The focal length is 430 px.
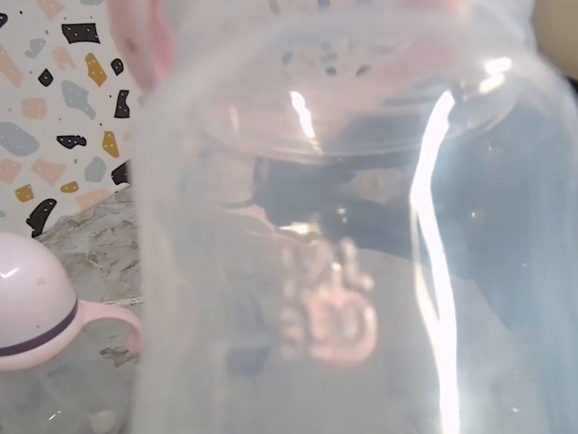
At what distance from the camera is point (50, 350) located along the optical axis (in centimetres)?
32.4

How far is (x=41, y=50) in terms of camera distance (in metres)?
0.67

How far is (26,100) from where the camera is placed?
0.66 metres

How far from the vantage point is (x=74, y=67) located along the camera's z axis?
2.320 feet

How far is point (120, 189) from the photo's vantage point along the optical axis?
775 mm

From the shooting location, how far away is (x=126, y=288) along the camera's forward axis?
1.864ft

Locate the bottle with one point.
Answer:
[389,341]

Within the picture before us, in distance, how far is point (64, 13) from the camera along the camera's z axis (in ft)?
2.24
